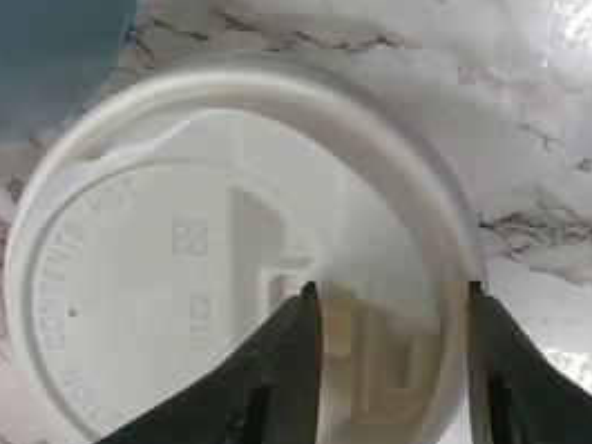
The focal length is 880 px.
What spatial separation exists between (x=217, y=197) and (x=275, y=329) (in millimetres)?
31

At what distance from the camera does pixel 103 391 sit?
0.17 meters

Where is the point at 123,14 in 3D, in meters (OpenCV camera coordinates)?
(-0.046, -0.057, 0.247)

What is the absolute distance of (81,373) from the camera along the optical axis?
171 millimetres

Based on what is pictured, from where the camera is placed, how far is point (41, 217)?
0.536 ft

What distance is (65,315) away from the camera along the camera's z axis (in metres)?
0.17

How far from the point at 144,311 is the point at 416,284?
5.1 cm

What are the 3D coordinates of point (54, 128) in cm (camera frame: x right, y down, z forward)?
(-6.8, -2.7, 26.5)

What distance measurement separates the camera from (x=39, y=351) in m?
0.17

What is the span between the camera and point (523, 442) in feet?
0.27

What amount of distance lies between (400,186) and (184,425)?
0.06 meters

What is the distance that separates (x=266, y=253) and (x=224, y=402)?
0.05m

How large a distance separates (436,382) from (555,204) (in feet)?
0.35

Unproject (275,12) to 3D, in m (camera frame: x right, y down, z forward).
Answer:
(-0.005, -0.058, 0.243)

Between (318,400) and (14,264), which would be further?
(14,264)

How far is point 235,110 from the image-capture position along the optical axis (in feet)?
0.47

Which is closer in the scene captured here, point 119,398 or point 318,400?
point 318,400

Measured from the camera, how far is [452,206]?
0.15m

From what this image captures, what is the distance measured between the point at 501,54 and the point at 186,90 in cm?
11.0

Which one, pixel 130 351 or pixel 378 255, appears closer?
pixel 378 255

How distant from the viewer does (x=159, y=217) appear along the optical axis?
155mm
